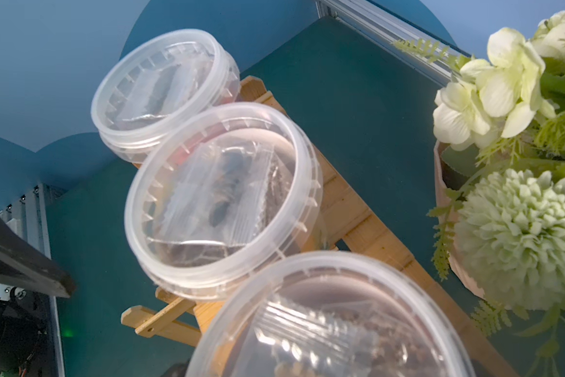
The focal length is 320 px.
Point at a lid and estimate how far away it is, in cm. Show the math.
Location: (223, 202)
Opposite edges: (136, 254), (310, 144)
Apparent size = √((310 − 136)² + (254 − 144)²) = 206 px
Physical size ≈ 6.5 cm
Depth = focal length × physical size ÷ apparent size = 320 × 6.5 ÷ 206 = 10.1 cm
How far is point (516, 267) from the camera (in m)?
0.147
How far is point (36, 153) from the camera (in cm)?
62.3
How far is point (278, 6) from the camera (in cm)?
69.0
